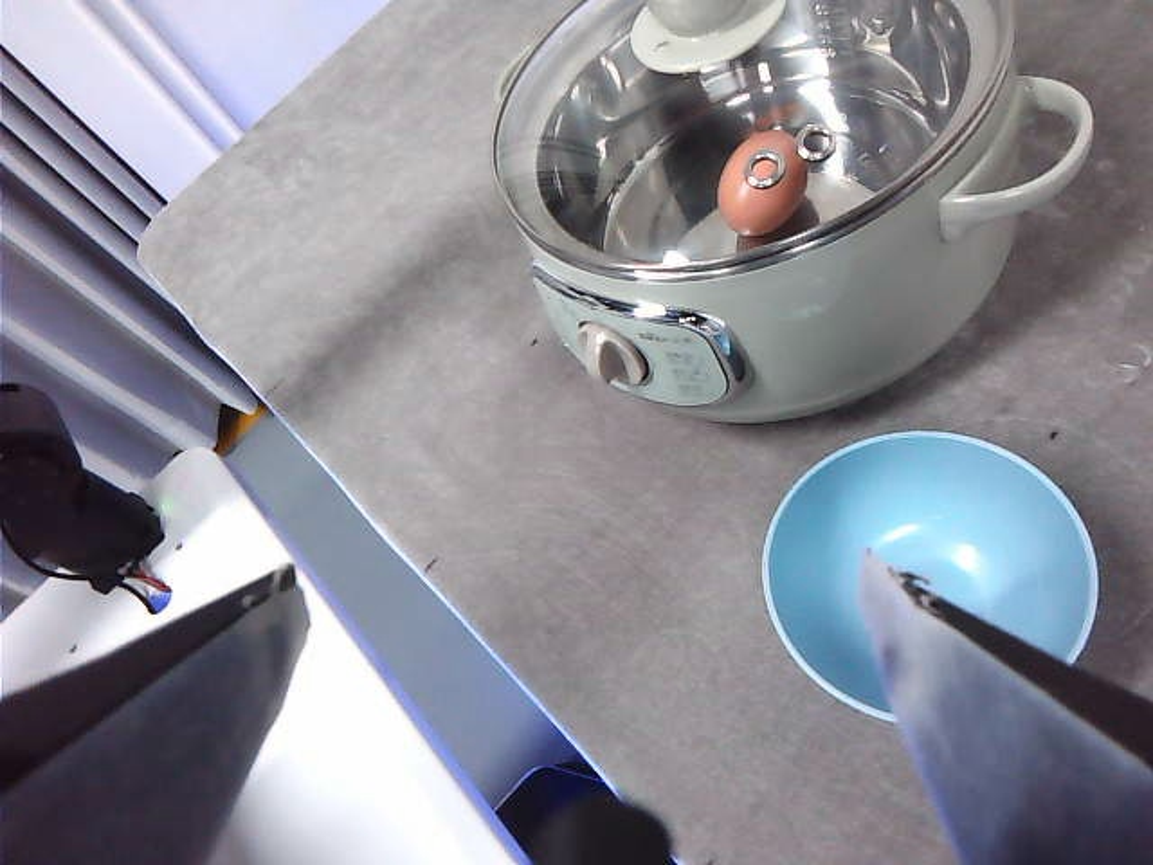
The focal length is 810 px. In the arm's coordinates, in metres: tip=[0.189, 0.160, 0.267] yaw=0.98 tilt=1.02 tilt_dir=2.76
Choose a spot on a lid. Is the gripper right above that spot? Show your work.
Lid: at (615, 145)
Going straight down, the gripper lands at: (783, 843)
Offset right in the picture ≈ -0.038 m
Offset up in the picture ≈ 0.346 m
Picture right, in the arm's axes = (cos(yaw), sin(yaw)) = (cos(0.98), sin(0.98)) = (0.557, 0.830)
Picture up, in the arm's axes = (-sin(yaw), cos(yaw)) = (-0.830, 0.557)
Move = offset right · picture right + offset up · picture up = -0.038 · (0.557, 0.830) + 0.346 · (-0.830, 0.557) = (-0.308, 0.161) m
New position = tip + move = (0.189, 0.160) + (-0.308, 0.161) = (-0.119, 0.321) m
Distance to move = √((-0.308)² + 0.161²) = 0.348 m
Lined up (within 0.02 m)? 0.348 ≥ 0.02, so no
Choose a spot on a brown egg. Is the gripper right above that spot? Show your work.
Brown egg: at (753, 211)
Going straight down, the gripper lands at: (783, 843)
Offset right in the picture ≈ 0.032 m (as if seen from straight overhead; perspective puts the point's pixel left of the landing spot)
Offset up in the picture ≈ 0.271 m
Picture right, in the arm's axes = (cos(yaw), sin(yaw)) = (cos(0.98), sin(0.98)) = (0.557, 0.830)
Picture up, in the arm's axes = (-sin(yaw), cos(yaw)) = (-0.830, 0.557)
Move = offset right · picture right + offset up · picture up = 0.032 · (0.557, 0.830) + 0.271 · (-0.830, 0.557) = (-0.207, 0.178) m
New position = tip + move = (0.189, 0.160) + (-0.207, 0.178) = (-0.018, 0.338) m
Distance to move = √((-0.207)² + 0.178²) = 0.273 m
Lined up (within 0.02 m)? 0.273 ≥ 0.02, so no
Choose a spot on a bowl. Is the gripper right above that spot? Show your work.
Bowl: at (946, 505)
Going straight down, the gripper lands at: (783, 843)
Offset right in the picture ≈ 0.090 m
Offset up in the picture ≈ 0.124 m
Picture right, in the arm's axes = (cos(yaw), sin(yaw)) = (cos(0.98), sin(0.98)) = (0.557, 0.830)
Picture up, in the arm's axes = (-sin(yaw), cos(yaw)) = (-0.830, 0.557)
Move = offset right · picture right + offset up · picture up = 0.090 · (0.557, 0.830) + 0.124 · (-0.830, 0.557) = (-0.053, 0.144) m
New position = tip + move = (0.189, 0.160) + (-0.053, 0.144) = (0.136, 0.304) m
Distance to move = √((-0.053)² + 0.144²) = 0.153 m
Lined up (within 0.02 m)? 0.153 ≥ 0.02, so no
